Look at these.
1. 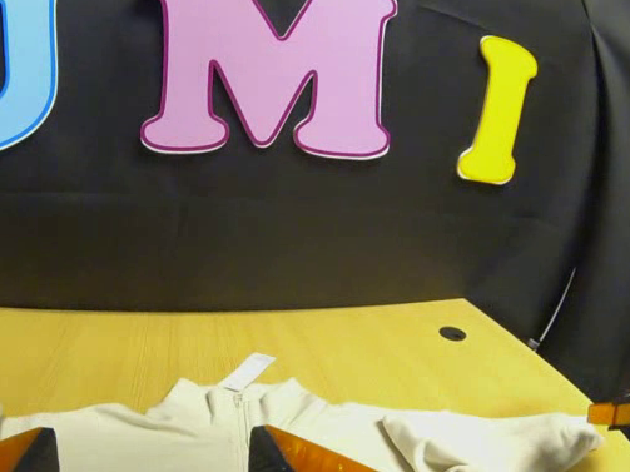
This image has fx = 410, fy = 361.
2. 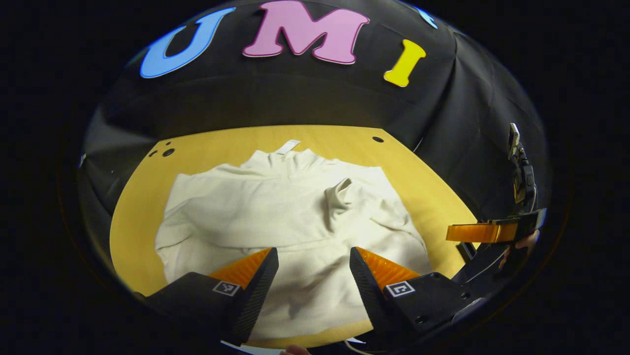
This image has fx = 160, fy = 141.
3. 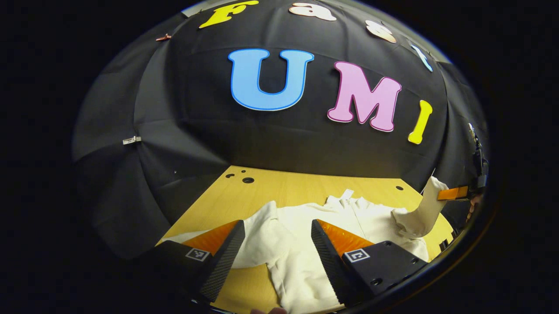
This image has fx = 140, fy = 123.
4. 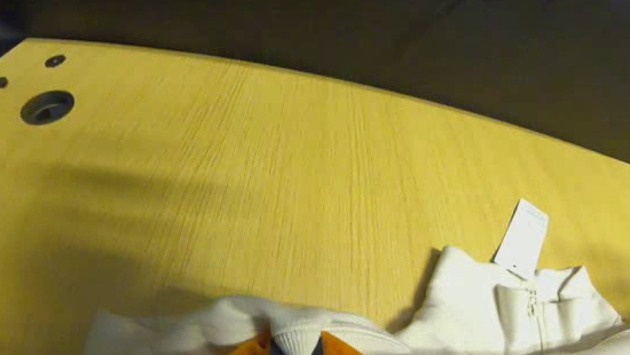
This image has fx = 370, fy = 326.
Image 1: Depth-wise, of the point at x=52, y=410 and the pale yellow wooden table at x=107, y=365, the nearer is the point at x=52, y=410.
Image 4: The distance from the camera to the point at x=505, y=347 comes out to 7.8 inches.
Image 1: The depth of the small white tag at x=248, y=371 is 20.4 inches.
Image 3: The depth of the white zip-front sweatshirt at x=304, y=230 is 12.9 inches.
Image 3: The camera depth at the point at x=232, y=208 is 16.5 inches.
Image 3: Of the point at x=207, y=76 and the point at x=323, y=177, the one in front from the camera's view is the point at x=207, y=76.
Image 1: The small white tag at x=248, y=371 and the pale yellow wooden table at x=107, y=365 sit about 7.9 inches from each other.
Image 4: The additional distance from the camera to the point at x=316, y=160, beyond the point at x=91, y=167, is 2.3 inches.
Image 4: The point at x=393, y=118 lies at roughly 14.6 inches from the camera.
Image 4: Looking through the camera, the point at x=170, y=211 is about 9.3 inches away.
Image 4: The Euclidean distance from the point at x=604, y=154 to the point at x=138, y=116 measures 24.4 inches.
